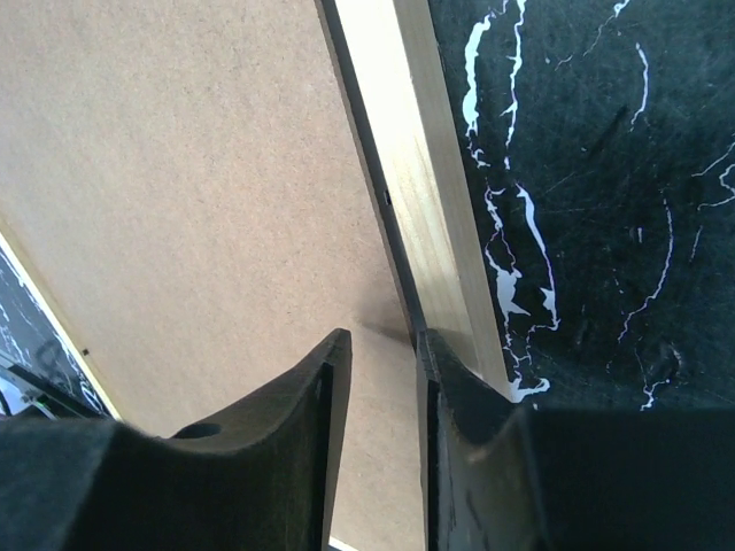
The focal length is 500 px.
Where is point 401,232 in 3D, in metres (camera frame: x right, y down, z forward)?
(0.010, -0.012, 0.140)

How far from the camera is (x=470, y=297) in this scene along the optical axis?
0.464 ft

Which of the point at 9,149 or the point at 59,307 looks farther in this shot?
the point at 59,307

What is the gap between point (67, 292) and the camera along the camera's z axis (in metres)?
0.338

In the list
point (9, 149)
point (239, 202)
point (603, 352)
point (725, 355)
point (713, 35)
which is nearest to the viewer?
point (713, 35)

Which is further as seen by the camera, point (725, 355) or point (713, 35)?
point (725, 355)

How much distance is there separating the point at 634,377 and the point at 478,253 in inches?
2.19

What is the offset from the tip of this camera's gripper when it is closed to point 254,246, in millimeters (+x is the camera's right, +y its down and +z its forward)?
(-46, -30, 43)

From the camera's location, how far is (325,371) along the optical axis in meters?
0.118

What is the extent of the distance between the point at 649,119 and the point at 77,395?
1.753 ft

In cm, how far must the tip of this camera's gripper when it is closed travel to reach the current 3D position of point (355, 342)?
3.7

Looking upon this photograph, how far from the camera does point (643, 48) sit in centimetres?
9.5

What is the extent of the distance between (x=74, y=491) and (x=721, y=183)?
11.8 cm

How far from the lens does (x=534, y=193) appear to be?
0.406 ft

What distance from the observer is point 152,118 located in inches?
7.53

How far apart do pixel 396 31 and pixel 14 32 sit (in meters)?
0.192

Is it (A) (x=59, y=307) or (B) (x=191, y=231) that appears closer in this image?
(B) (x=191, y=231)

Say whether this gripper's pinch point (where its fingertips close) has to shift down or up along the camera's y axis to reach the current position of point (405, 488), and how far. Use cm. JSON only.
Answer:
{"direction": "down", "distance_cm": 7.2}

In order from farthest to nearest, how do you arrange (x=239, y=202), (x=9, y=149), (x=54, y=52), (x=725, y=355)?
(x=9, y=149), (x=54, y=52), (x=239, y=202), (x=725, y=355)

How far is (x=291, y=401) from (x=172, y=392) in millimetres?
257

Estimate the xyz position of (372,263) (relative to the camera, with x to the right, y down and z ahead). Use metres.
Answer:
(0.002, -0.004, 0.159)

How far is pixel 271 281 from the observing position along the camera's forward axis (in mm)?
197

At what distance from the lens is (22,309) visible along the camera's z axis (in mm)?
446

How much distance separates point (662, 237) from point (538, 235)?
30mm

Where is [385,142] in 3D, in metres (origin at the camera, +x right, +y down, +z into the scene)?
(0.005, -0.034, 0.129)

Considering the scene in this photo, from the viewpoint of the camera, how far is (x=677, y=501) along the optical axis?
29 mm

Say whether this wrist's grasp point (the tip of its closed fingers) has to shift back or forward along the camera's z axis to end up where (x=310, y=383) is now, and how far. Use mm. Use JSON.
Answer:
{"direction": "back", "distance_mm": 48}
